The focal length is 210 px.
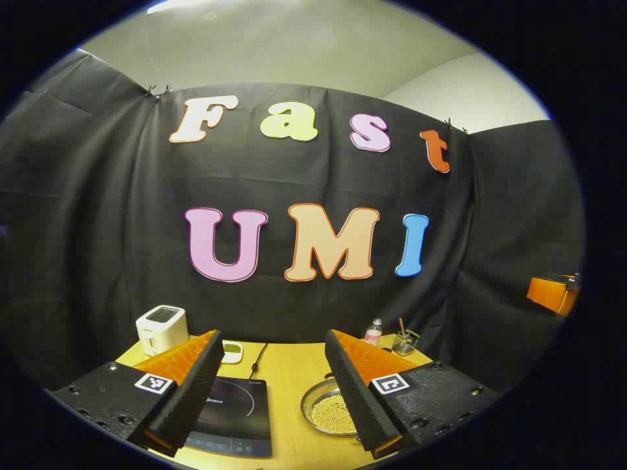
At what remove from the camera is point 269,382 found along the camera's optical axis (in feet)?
1.58

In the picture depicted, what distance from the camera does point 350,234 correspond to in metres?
0.77

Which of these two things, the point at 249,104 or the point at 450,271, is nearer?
the point at 249,104

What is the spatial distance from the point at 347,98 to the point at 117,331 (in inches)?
63.19

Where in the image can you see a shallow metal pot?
(327, 411)

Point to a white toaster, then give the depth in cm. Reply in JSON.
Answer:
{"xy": [161, 328], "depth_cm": 45.7}

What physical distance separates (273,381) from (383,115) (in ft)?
4.25

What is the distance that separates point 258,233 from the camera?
27.97 inches

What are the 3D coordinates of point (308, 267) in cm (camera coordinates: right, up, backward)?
(-1.6, -13.4, -73.8)

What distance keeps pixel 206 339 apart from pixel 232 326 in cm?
71.7

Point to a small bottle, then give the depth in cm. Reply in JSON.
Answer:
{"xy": [373, 332], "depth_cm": 66.6}

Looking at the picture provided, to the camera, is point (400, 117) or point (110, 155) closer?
point (110, 155)

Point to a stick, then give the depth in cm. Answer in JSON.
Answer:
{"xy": [401, 326], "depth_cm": 73.6}

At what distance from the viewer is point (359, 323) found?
0.80 m

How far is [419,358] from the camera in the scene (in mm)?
631

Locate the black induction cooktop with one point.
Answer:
(236, 417)

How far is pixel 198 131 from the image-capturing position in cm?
66.8

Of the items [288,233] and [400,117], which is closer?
[288,233]

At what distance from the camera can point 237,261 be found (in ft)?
2.29

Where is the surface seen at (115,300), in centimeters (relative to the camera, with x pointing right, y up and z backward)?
(-79.7, -31.2, -52.2)

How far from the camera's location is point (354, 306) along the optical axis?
2.579 ft

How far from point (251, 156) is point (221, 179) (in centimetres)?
14.9
